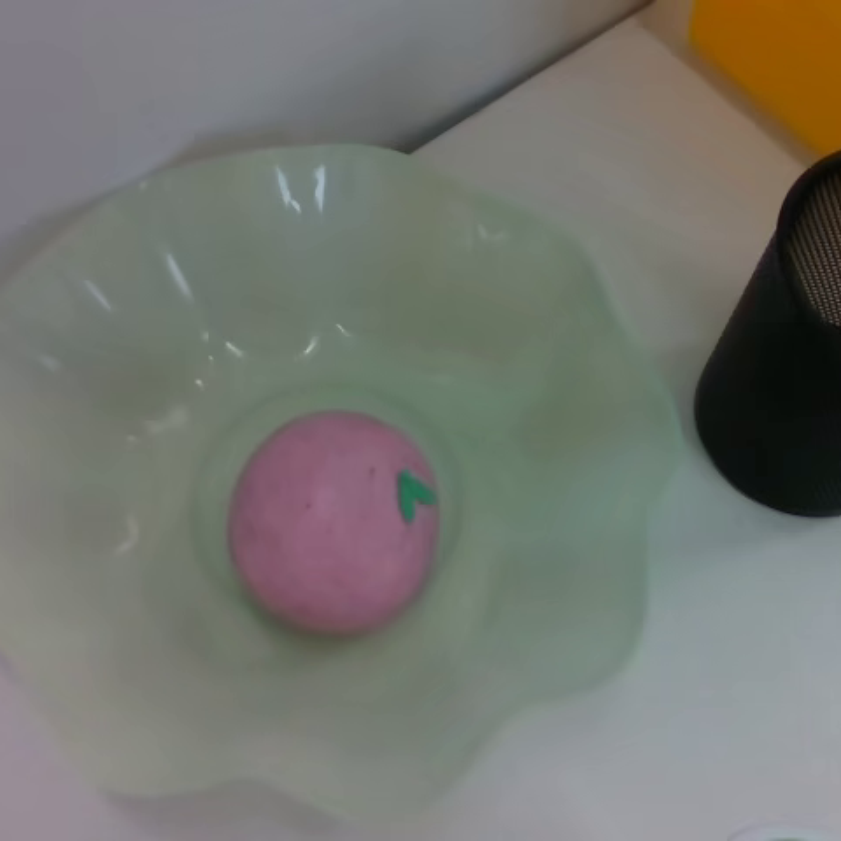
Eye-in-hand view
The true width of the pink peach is 6 cm.
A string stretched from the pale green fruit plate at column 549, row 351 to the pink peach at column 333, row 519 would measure 10 cm.
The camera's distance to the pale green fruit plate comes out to 37 cm.
